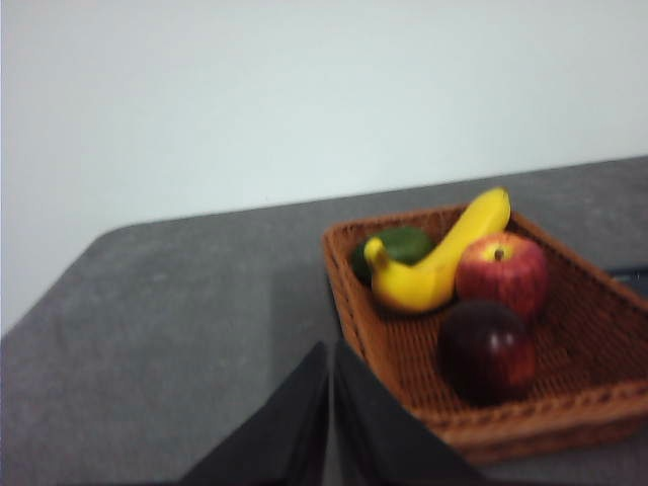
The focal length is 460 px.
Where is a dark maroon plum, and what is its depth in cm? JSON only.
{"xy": [487, 351], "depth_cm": 27.5}
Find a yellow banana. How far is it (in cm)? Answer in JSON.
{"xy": [441, 259], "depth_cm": 39.6}
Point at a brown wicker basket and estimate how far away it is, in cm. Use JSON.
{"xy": [587, 405], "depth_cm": 22.4}
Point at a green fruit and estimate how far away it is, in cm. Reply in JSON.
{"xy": [397, 247], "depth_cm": 42.6}
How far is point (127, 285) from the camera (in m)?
0.53
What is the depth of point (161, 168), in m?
0.69
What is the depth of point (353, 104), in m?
0.69
